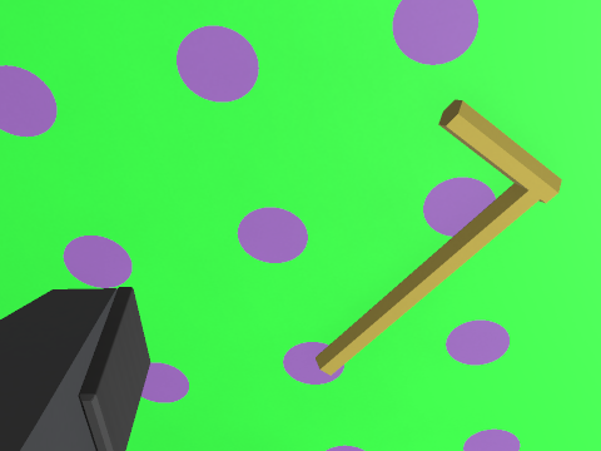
Please determine whether the point at [173, 362] is closer to the camera than the point at [402, 54].
Answer:
nope
How much extra depth does the point at [567, 445] have over the point at [65, 243] (mm)? Tell me briefly.
Answer:
My estimate is 31 millimetres.
Say the depth of the point at [462, 412]. (in mm) Tell me briefly.
Answer:
About 193 millimetres.
Checking: how far is the hex key @ [462, 243] from my camera right now (mm)? Tell me briefly.
Answer:
Estimated at 154 millimetres.
Not the pixel distance, the real one: how far is the point at [402, 54] from the hex key @ [462, 243] (mm)? Tell me briefly.
Answer:
Roughly 42 millimetres.
How far does the point at [535, 45] lie from the point of view of this shot (mm)? Tell me briefly.
Answer:
Its depth is about 133 millimetres.
Compute the norm of the vector from the point at [65, 243] to the point at [462, 412]. (in mm) Tell me briefly.
Answer:
Looks like 107 millimetres.
Distance, the point at [567, 445] to the point at [311, 223] (mm)? Tell me briefly.
Answer:
Straight line: 99 millimetres.
